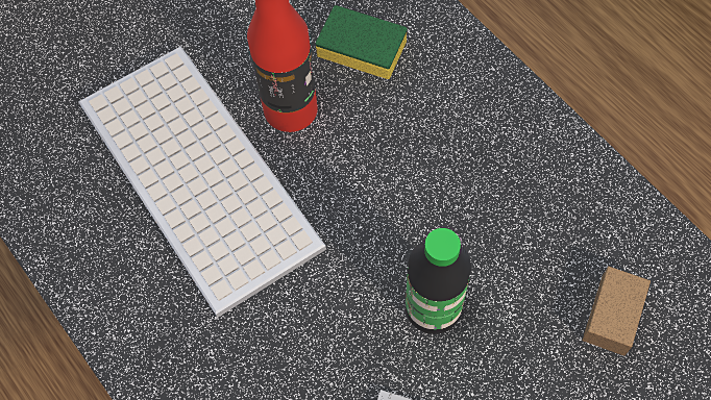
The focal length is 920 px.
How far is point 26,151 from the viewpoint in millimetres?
1010

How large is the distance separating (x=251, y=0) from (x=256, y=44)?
0.746ft

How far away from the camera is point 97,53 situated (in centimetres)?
106.5

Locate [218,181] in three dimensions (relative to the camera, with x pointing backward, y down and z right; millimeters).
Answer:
(-968, -19, -144)

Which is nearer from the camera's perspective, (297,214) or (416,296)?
(416,296)

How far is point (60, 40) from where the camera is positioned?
1075 mm

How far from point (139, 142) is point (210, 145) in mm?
77

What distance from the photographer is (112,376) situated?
2.939 feet

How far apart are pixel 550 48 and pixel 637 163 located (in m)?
0.335

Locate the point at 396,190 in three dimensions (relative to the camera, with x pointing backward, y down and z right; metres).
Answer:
(-0.977, -0.011, 0.044)

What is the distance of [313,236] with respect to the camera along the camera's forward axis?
940 mm

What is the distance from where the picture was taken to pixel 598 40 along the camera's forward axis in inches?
81.78

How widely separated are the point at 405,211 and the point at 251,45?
234 mm

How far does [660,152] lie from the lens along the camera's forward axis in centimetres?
194.6

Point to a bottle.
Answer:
(437, 281)

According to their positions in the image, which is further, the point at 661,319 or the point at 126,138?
the point at 126,138

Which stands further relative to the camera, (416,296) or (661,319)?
(661,319)

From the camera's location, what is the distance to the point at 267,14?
850mm

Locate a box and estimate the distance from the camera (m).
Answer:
[616,310], 0.878 m

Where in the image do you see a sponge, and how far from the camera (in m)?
(361,42), 1.030 m
